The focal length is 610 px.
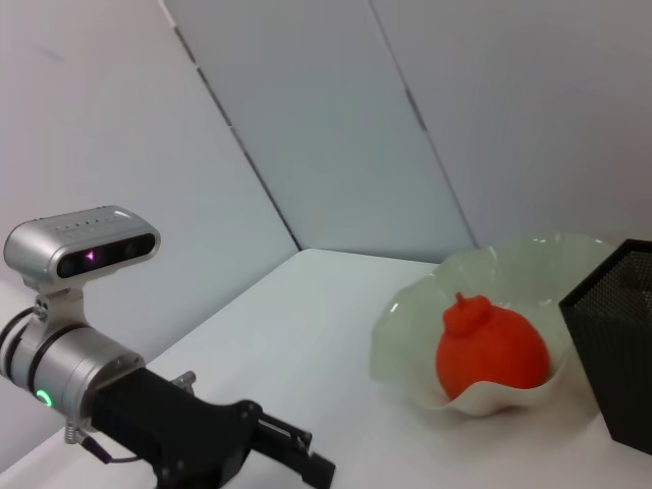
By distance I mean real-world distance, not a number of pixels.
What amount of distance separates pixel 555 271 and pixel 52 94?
66.3 cm

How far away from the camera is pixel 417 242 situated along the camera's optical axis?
2.496 feet

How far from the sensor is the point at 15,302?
0.806m

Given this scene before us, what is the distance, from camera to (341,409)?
22.68 inches

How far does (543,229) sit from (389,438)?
0.244 m

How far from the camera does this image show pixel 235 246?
3.165 ft

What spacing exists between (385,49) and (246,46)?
0.250 meters

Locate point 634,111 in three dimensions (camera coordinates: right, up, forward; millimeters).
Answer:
(219, 98, 452)

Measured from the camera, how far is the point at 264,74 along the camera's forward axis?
0.796 metres

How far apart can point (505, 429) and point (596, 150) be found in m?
0.230

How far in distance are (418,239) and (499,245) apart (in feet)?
0.595

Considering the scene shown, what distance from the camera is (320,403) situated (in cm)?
59.9

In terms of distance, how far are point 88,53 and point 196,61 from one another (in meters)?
0.147

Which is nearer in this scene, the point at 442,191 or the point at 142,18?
the point at 442,191

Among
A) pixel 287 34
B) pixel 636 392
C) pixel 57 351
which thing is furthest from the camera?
pixel 287 34

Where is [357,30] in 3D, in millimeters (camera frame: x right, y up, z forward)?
(24, 217, 622)

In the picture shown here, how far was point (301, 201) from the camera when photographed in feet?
3.026

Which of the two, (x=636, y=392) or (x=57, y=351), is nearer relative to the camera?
(x=636, y=392)

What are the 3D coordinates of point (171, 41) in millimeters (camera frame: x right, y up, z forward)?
(-231, 293, 891)

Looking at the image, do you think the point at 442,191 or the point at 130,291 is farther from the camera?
the point at 130,291

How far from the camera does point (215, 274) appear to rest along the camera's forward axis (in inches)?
37.46

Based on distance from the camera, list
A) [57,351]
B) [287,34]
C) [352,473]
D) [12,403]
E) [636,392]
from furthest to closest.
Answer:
1. [12,403]
2. [287,34]
3. [352,473]
4. [57,351]
5. [636,392]

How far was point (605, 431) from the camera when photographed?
16.38 inches
